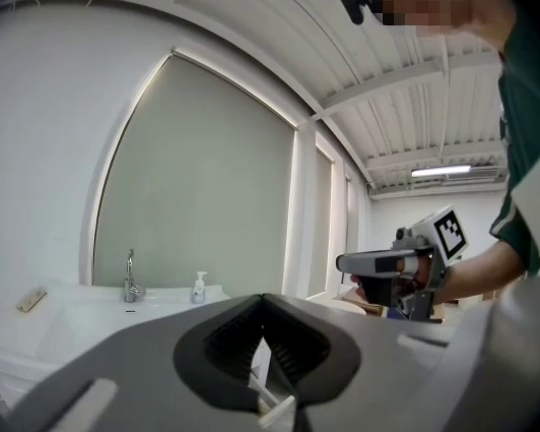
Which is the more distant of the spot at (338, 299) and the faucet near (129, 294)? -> spot at (338, 299)
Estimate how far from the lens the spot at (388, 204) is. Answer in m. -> 3.60
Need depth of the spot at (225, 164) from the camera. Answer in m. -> 1.12
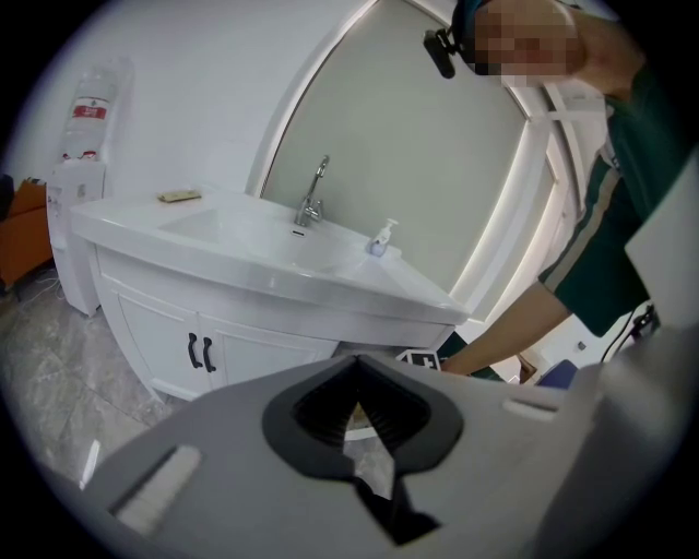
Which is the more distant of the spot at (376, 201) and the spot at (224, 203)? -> spot at (376, 201)
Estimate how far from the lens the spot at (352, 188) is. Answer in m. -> 0.77
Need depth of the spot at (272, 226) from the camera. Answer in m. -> 0.54
